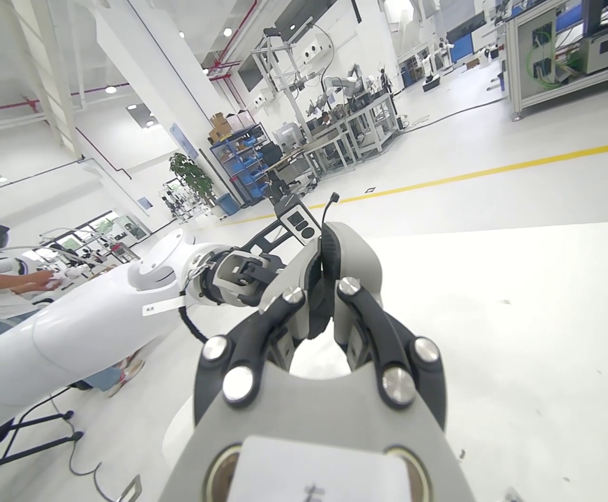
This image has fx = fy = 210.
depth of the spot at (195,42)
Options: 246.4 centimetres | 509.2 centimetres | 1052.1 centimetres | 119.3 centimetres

509.2 centimetres

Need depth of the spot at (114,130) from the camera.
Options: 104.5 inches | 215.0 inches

215.0 inches

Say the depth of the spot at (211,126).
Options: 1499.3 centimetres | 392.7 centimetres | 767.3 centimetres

392.7 centimetres

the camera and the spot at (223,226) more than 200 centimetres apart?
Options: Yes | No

Yes

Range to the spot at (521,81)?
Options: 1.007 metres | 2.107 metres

2.107 metres

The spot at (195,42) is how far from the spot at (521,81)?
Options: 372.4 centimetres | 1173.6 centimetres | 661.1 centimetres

661.1 centimetres

